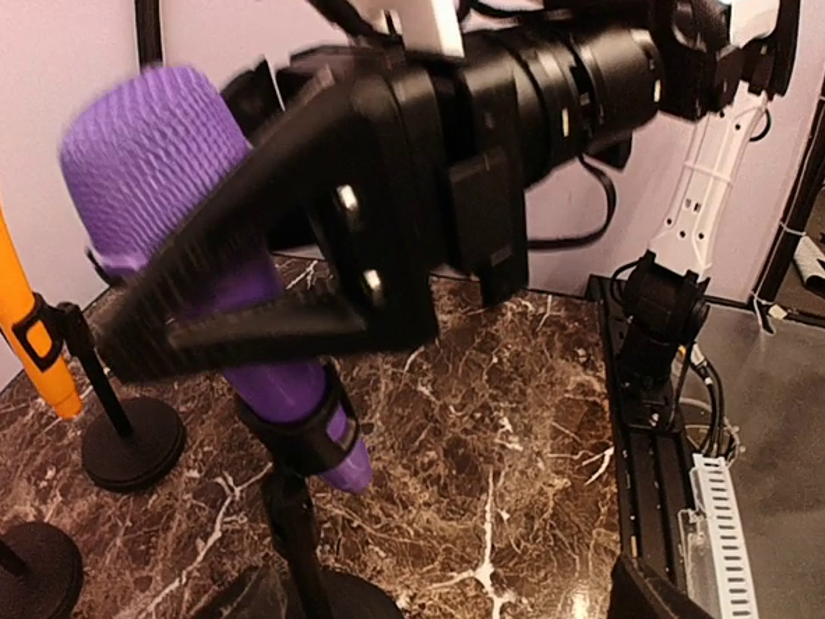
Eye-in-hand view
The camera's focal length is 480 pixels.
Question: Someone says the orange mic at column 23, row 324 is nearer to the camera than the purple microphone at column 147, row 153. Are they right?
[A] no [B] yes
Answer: [A]

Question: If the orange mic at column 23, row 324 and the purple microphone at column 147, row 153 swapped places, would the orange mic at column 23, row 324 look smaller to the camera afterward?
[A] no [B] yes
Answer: [A]

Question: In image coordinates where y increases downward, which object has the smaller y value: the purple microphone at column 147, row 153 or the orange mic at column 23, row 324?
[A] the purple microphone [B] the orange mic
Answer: [A]

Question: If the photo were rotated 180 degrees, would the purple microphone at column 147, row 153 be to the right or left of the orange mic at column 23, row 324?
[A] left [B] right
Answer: [A]

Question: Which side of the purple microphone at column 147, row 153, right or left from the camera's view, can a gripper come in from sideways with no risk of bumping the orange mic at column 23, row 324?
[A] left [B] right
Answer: [B]

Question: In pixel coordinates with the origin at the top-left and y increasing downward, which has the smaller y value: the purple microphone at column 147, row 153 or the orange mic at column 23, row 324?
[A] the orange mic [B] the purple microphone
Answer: [B]

